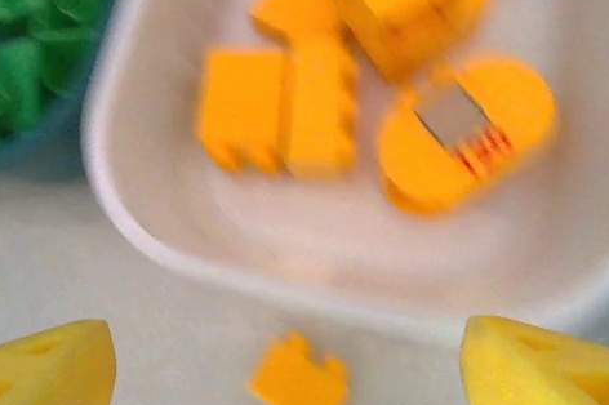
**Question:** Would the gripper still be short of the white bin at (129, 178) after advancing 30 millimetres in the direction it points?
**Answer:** Yes

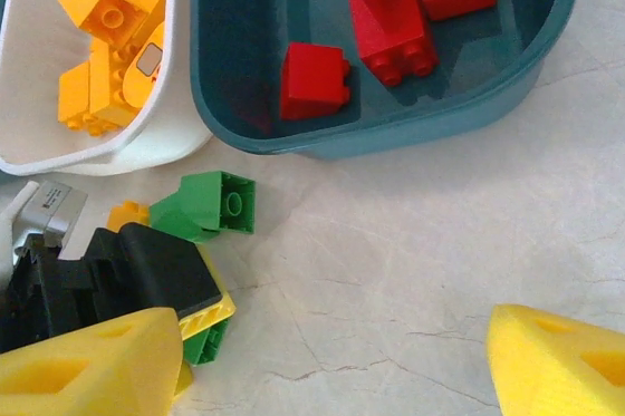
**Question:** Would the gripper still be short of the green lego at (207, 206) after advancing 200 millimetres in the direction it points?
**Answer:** No

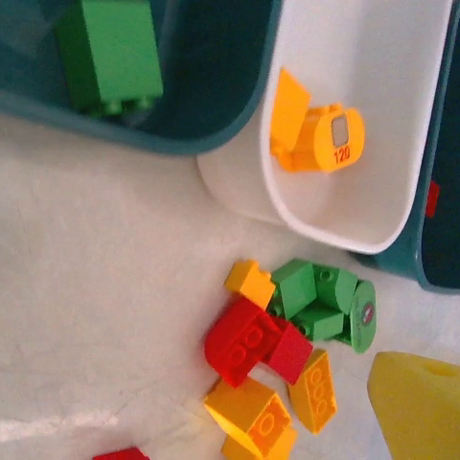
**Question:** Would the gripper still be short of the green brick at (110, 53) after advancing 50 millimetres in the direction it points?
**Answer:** Yes

